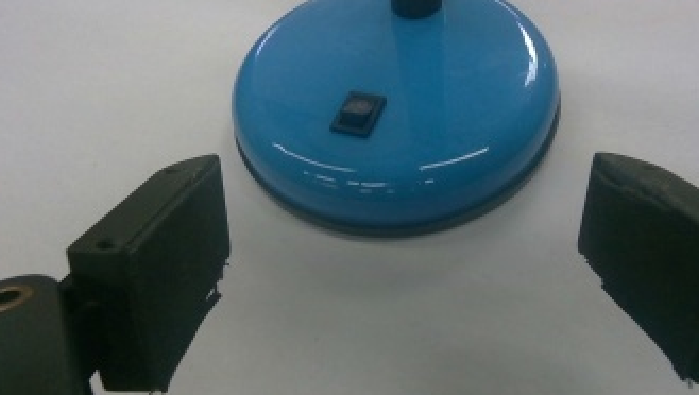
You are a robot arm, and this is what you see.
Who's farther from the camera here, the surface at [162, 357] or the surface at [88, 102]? The surface at [88, 102]
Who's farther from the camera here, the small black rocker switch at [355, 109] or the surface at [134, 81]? The surface at [134, 81]
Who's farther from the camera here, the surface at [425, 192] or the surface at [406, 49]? The surface at [406, 49]
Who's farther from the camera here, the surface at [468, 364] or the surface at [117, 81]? The surface at [117, 81]
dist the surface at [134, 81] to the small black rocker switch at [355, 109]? 5.6 in
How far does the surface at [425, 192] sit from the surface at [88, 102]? 7.5 in
